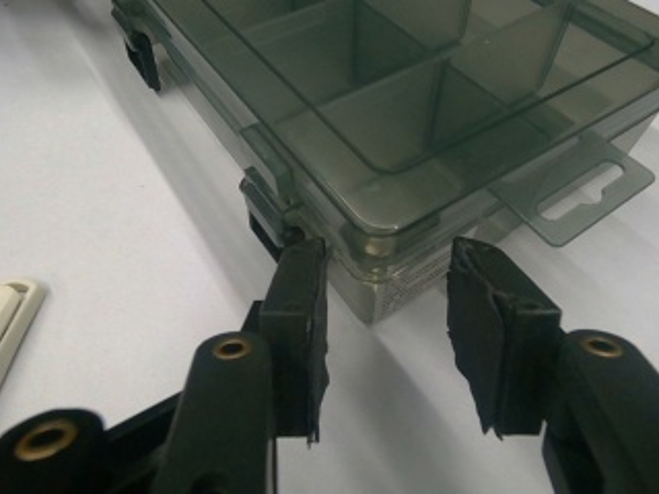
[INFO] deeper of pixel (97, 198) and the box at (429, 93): pixel (97, 198)
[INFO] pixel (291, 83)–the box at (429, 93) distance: 44 mm
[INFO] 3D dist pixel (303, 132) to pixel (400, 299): 55 mm
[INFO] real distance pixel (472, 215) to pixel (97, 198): 134 mm
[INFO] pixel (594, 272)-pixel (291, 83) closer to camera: pixel (291, 83)
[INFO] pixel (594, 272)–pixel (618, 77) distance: 60 mm
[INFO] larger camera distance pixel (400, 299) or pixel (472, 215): pixel (400, 299)
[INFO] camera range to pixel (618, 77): 125 mm
